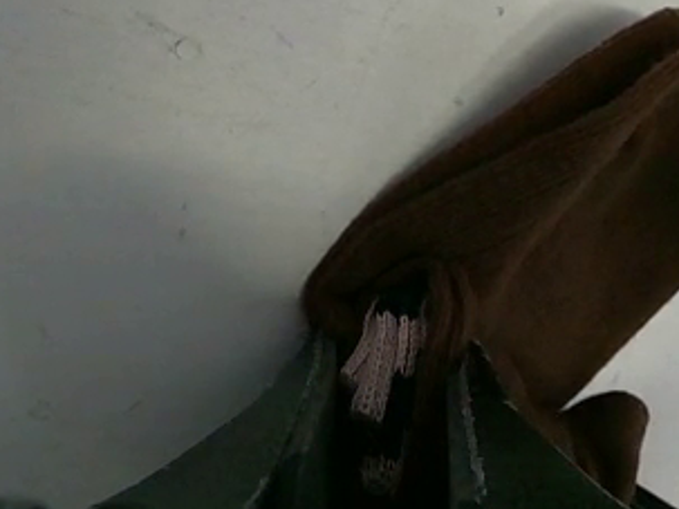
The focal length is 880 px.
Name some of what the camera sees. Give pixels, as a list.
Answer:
- brown sock (619, 180)

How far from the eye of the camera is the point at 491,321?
0.530ft

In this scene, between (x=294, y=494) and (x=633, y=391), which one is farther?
(x=633, y=391)

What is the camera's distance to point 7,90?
0.109m

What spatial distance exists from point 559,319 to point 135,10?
0.349 ft

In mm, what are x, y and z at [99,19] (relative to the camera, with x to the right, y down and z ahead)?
(-29, -29, 112)

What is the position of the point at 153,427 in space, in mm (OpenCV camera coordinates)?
(-29, 27, 141)

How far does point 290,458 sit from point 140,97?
0.174 feet

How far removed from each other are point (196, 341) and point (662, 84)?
0.292 feet

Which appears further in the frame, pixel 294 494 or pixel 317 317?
pixel 317 317

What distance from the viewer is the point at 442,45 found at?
14.5cm

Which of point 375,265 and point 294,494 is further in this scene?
point 375,265

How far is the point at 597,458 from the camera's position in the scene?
0.611 ft

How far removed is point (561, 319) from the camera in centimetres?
18.0

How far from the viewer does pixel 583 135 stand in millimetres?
145

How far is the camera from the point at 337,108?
13.8 cm

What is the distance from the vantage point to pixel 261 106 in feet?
0.425

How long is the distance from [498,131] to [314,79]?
3.6 cm
